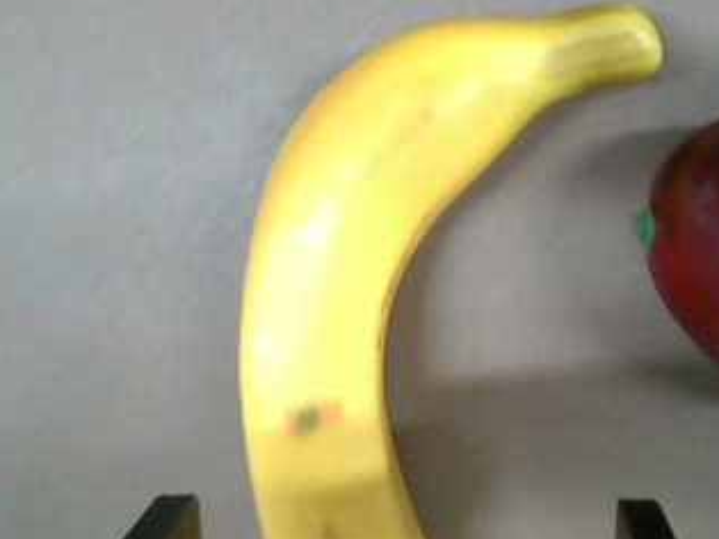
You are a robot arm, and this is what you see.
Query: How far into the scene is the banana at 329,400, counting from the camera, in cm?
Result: 19.2 centimeters
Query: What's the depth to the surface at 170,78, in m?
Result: 0.226 meters
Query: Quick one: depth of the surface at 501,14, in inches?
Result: 8.2 inches
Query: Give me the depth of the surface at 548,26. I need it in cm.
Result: 18.6 centimeters
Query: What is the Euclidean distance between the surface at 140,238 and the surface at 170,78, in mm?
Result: 41 millimeters
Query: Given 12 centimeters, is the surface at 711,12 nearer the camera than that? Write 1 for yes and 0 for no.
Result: 0
